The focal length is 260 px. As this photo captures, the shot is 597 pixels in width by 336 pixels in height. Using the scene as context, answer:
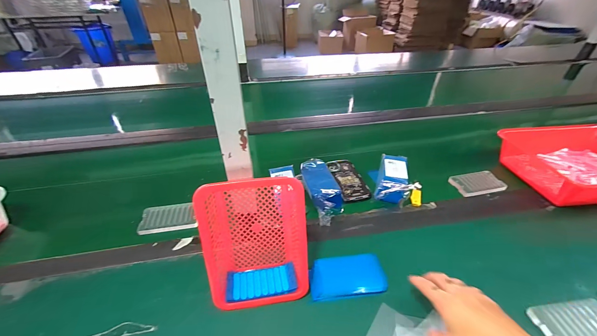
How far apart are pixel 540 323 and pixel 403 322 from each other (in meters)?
0.21

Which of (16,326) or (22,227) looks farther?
(22,227)

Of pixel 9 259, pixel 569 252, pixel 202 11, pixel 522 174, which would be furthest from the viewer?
pixel 522 174

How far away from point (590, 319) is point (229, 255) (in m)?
0.60

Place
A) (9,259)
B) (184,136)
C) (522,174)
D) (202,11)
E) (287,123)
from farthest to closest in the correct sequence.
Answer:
(184,136)
(287,123)
(522,174)
(9,259)
(202,11)

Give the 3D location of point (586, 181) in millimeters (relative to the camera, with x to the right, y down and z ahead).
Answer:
(717, 35, 642)

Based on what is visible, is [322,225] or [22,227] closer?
[322,225]

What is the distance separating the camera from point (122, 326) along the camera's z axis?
1.346 feet

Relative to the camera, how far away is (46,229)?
0.66m

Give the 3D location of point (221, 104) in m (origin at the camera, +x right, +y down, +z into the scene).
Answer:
(-0.103, -0.085, 0.344)

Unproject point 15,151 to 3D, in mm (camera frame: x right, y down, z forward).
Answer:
(-874, -51, 797)

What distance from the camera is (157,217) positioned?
57.4 centimetres

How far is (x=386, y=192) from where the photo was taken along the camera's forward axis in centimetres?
56.3

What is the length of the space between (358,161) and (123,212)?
141.8cm

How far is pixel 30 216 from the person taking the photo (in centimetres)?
61.6

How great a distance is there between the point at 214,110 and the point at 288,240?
26.1cm

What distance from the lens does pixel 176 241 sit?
534 mm

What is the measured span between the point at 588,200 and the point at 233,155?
0.74m

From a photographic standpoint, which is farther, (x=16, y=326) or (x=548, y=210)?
(x=548, y=210)

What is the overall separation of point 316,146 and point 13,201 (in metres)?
1.35

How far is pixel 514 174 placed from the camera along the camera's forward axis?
693 millimetres

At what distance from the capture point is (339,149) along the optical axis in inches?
69.37

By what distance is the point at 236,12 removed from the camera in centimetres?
99.2
